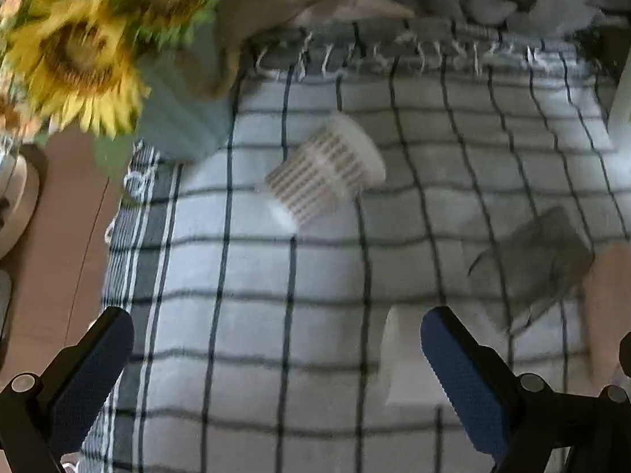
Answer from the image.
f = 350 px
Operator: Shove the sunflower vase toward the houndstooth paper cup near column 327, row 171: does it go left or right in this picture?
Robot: right
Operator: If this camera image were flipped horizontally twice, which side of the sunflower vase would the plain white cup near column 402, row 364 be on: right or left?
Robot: right
